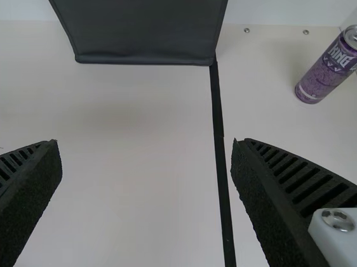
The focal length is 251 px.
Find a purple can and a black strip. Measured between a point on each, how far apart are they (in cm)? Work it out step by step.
Purple can: pixel (326, 73), depth ≈ 42.4 cm
Black strip: pixel (220, 143), depth ≈ 46.5 cm
Difference in the image plane ≈ 21.3 cm
Depth difference = 46.5 - 42.4 = 4.1 cm
Distance = sqrt(difference in the image plane^2 + depth difference^2) = sqrt(21.3^2 + 4.1^2) = 21.7 cm
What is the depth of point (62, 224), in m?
0.404
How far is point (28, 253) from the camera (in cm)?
38.5
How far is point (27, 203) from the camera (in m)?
0.084
